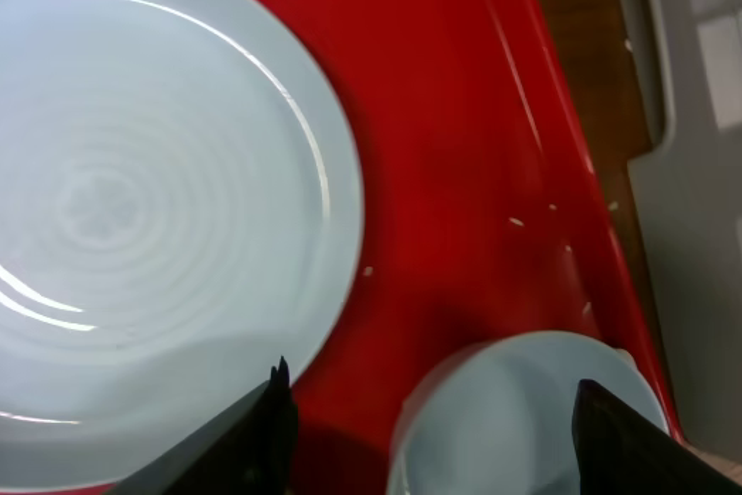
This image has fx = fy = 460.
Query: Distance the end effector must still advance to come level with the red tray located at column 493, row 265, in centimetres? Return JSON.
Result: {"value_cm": 11.8}
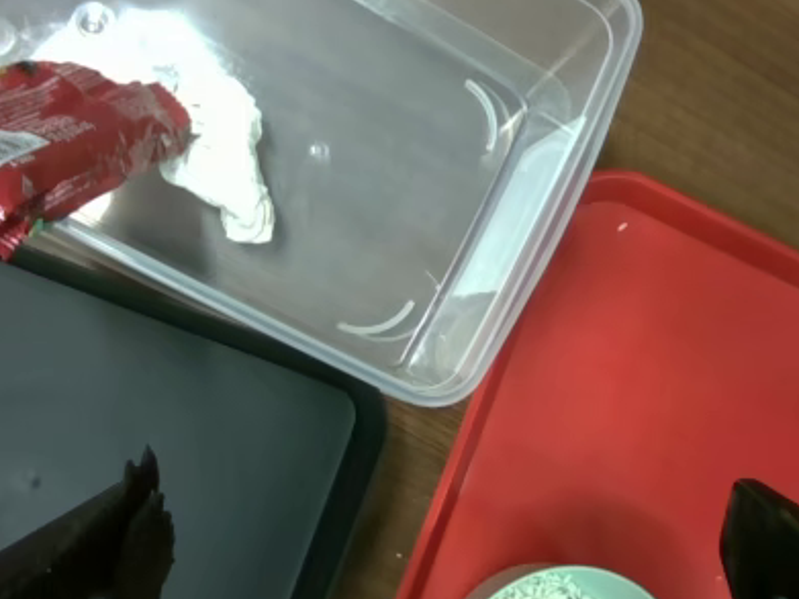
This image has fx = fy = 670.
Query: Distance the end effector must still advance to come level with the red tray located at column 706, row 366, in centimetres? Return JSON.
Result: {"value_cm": 23.3}
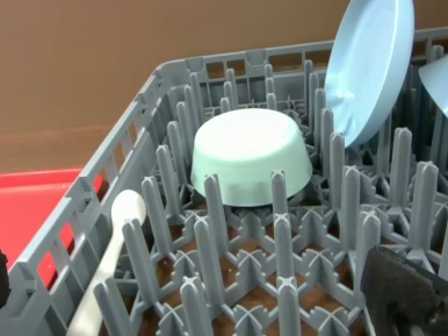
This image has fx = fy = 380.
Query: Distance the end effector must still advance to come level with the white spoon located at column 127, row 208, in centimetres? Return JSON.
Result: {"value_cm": 21.8}
